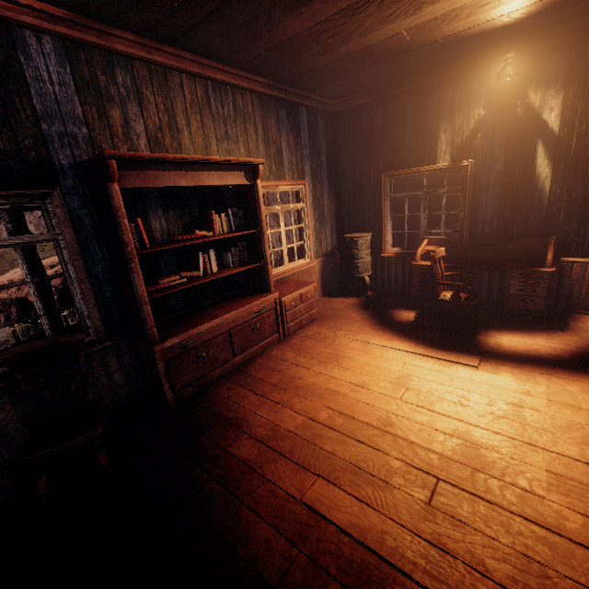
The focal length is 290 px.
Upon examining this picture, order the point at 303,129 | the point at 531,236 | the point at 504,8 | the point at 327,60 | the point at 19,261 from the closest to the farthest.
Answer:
the point at 19,261
the point at 504,8
the point at 327,60
the point at 531,236
the point at 303,129

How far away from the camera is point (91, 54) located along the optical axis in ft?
9.62

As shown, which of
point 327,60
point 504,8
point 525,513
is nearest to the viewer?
point 525,513

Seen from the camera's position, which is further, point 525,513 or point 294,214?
point 294,214

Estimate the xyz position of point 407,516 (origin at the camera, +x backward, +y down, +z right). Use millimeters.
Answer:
(-2004, 1512, 767)

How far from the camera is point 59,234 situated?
286 cm

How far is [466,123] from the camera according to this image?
15.8 feet

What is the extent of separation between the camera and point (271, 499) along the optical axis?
2.22 meters

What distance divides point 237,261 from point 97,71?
8.31ft

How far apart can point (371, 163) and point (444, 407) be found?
190 inches

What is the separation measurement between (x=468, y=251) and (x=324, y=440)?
4.19 m

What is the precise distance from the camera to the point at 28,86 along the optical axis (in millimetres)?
2609

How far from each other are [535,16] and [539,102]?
109 centimetres

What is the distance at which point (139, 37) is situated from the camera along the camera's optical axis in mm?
3160

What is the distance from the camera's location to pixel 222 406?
3312 mm

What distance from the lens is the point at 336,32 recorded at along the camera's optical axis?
3486mm

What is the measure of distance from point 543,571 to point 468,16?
16.9 ft

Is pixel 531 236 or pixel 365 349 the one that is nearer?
pixel 365 349

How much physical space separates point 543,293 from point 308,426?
13.0 ft

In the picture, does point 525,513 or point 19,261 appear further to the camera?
point 19,261

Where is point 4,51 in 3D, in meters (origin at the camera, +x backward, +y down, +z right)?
(-2.47, -2.04, -2.44)

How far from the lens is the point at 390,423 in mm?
2818

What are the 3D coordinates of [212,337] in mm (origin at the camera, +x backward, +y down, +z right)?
(-3717, 540, -1040)
